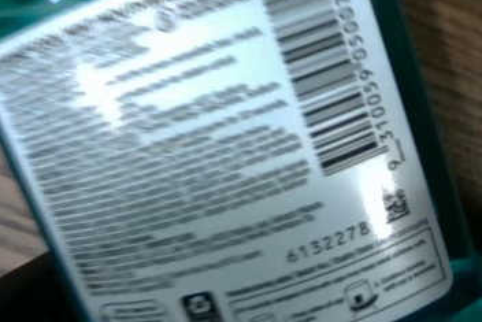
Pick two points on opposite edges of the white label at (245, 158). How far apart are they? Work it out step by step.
Actual size ≈ 5.3 cm
Edges: (44, 226), (401, 107)
Size in pixels = √((401 − 44)² + (226 − 107)²) = 376 px
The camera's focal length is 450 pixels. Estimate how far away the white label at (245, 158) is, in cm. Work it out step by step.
Distance from the camera = focal length × actual size ÷ size in pixels = 450 × 5.3 ÷ 376 = 6.3 cm
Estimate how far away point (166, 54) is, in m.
0.056
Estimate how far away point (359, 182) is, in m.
0.061
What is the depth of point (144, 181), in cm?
6.0
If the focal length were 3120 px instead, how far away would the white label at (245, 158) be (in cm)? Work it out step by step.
Distance from the camera = focal length × actual size ÷ size in pixels = 3120 × 5.3 ÷ 376 = 44.0 cm
